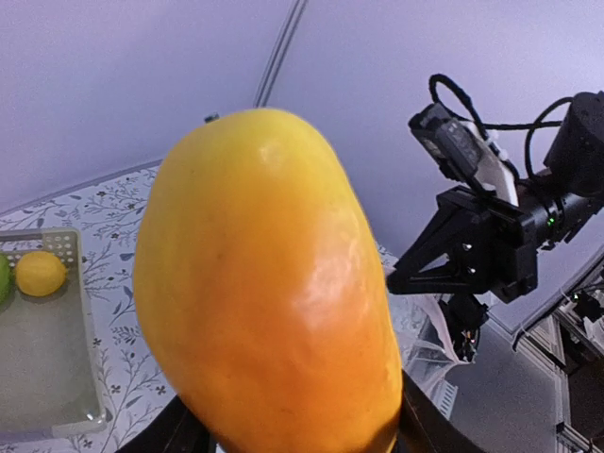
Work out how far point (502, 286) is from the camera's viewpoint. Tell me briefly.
Measured from the camera, point (502, 286) is 0.199m away.

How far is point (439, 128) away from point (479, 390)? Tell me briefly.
The real-world distance between point (439, 128) and point (479, 390) is approximately 0.643m.

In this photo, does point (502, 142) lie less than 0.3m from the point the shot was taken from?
No

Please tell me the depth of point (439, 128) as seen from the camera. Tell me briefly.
In this image, the depth of point (439, 128) is roughly 0.184m.

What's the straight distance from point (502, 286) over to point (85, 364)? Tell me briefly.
A string stretched from point (502, 286) to point (85, 364) would measure 0.480m.

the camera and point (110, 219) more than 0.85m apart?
No

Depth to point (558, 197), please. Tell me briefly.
From where the picture was taken, point (558, 197) is about 0.200m away.

